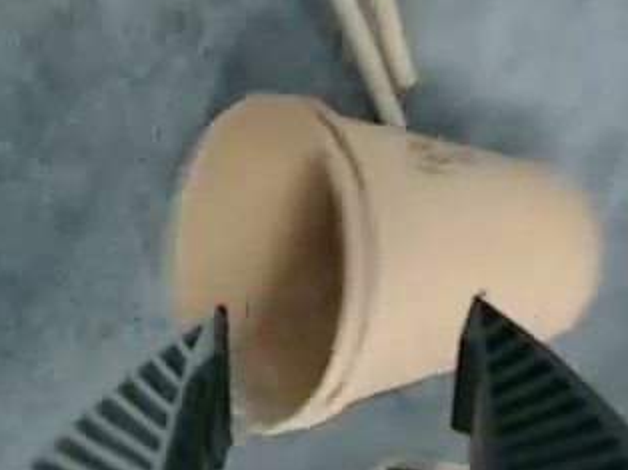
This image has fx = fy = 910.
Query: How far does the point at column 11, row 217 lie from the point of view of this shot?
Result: ~0.263 m.
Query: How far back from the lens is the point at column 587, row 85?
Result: ~0.271 m.
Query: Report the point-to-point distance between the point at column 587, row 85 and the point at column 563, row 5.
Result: ~0.025 m.
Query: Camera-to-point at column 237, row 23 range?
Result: ~0.260 m.
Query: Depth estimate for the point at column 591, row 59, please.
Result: ~0.269 m.
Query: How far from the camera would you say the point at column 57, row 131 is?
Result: ~0.259 m.
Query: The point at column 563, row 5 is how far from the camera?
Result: ~0.263 m.
